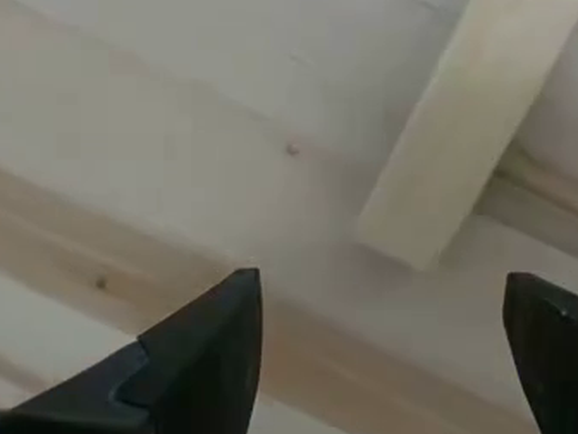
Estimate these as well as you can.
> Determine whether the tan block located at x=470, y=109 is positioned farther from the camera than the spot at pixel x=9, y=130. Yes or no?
No.
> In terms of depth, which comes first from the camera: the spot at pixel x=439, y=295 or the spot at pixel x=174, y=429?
The spot at pixel x=174, y=429.
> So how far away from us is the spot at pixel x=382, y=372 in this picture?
Approximately 18.3 centimetres.
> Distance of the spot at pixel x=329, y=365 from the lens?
Approximately 18.7 centimetres.
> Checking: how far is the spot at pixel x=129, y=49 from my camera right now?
Approximately 16.1 centimetres.
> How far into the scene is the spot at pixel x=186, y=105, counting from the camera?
Approximately 16.4 centimetres.
